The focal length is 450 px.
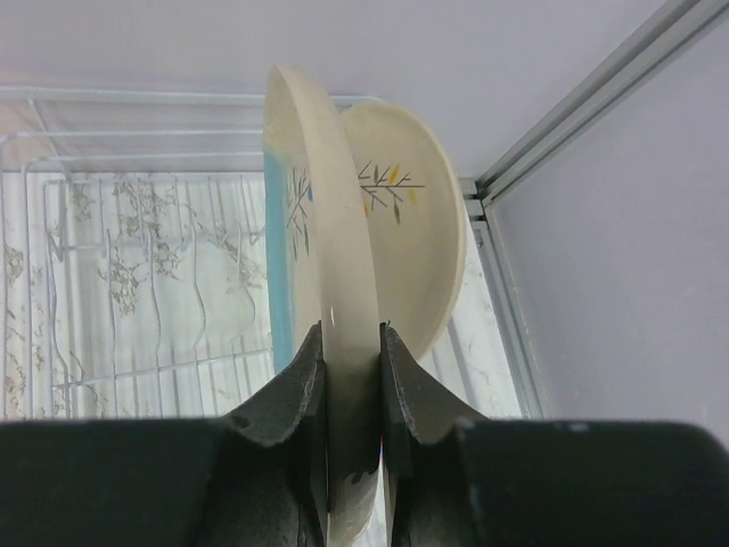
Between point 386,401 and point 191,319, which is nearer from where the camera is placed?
point 386,401

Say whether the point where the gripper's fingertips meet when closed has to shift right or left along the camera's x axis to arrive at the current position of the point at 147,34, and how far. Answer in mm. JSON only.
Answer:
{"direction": "left", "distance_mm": 137}

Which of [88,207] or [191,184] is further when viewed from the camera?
[191,184]

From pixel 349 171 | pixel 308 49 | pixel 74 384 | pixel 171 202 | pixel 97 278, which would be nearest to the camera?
pixel 349 171

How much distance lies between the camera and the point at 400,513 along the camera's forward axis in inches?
2.48

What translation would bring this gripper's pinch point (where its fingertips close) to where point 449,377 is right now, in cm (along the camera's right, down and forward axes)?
(9.0, 8.4, 30.5)

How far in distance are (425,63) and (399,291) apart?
19.3cm

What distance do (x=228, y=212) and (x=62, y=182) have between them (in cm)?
14.5

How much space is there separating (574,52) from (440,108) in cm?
12.1

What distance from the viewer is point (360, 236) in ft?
0.378

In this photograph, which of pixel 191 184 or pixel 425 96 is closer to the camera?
pixel 425 96

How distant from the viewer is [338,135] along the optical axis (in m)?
0.128

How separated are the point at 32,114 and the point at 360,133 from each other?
0.243 m

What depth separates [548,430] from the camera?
3.3 centimetres

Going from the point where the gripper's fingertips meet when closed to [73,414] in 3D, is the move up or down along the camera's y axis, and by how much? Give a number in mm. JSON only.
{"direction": "down", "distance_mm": 88}

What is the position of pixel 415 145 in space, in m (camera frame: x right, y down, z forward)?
(0.035, -0.086, 0.296)

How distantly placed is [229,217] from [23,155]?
17.4cm

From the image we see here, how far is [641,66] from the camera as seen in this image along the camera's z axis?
372mm

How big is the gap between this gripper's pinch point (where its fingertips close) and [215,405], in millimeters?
273

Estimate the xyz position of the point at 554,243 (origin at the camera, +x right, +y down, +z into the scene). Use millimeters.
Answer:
(215, -35, 497)

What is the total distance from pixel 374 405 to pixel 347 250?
0.040 meters

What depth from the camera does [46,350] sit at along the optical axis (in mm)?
350

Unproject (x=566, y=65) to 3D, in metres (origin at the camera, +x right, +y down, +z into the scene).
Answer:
(0.181, -0.185, 0.391)

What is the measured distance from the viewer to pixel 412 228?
29.7cm

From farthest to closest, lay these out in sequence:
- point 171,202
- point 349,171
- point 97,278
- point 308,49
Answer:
point 171,202 > point 97,278 > point 308,49 > point 349,171

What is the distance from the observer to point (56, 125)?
34.1 cm

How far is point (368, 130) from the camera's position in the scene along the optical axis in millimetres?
329
